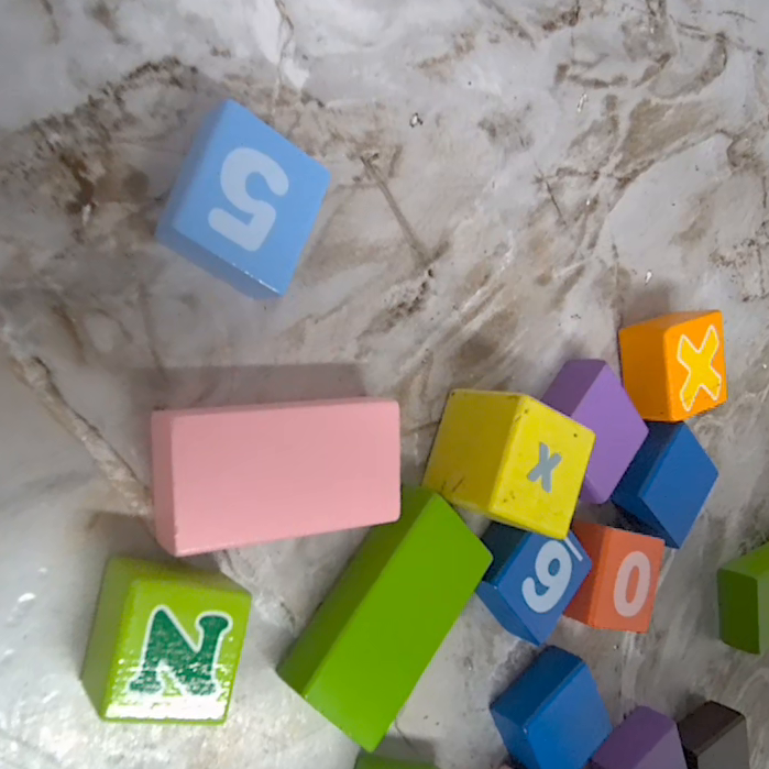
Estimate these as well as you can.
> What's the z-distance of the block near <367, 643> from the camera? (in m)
0.190 meters
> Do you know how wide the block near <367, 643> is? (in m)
0.032 meters
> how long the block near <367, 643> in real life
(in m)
0.060 meters
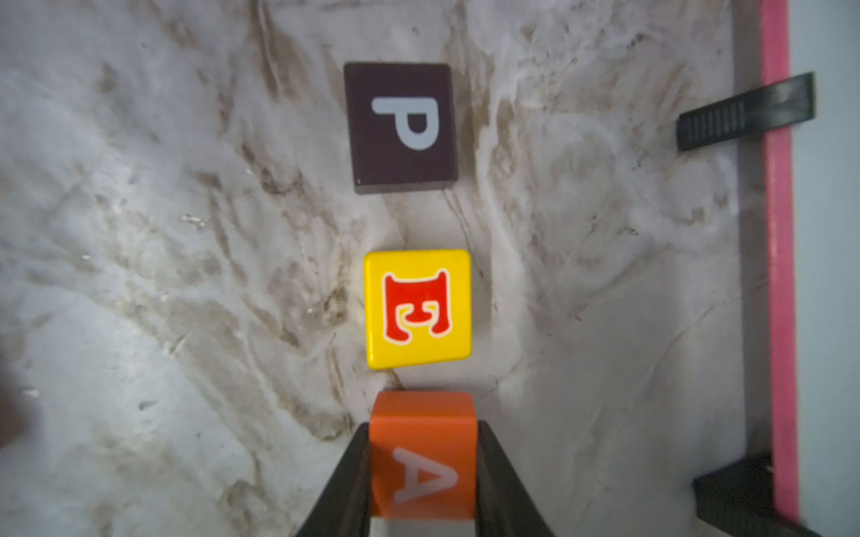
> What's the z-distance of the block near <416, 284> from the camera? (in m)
0.080 meters
